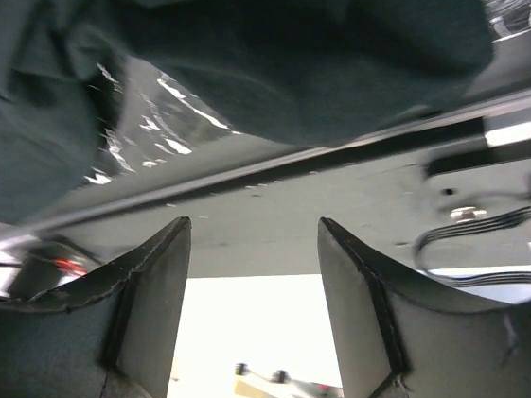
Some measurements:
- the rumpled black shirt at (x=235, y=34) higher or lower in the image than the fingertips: higher
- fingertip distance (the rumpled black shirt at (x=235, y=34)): 7.3 cm
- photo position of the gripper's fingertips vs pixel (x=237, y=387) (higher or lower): higher
